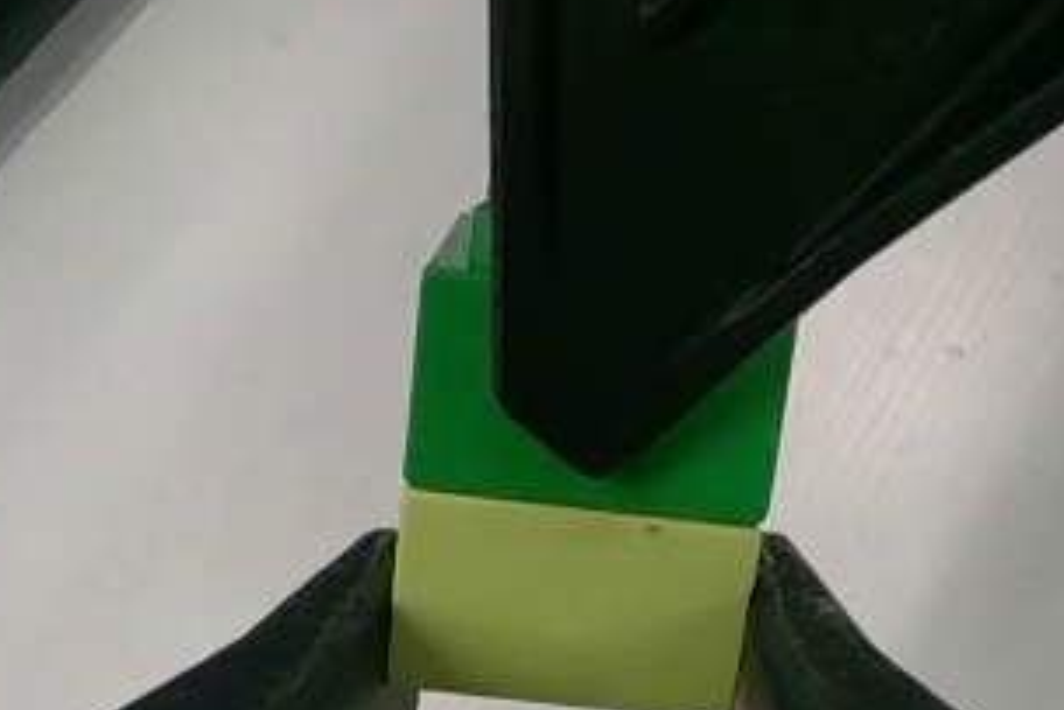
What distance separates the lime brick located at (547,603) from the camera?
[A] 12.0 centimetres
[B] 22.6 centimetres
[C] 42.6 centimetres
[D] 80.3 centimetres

[A]

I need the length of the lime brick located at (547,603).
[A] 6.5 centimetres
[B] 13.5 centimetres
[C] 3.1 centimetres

[C]

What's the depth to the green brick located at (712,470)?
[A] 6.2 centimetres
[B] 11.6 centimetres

[B]

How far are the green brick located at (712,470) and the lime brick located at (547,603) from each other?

1.9 centimetres

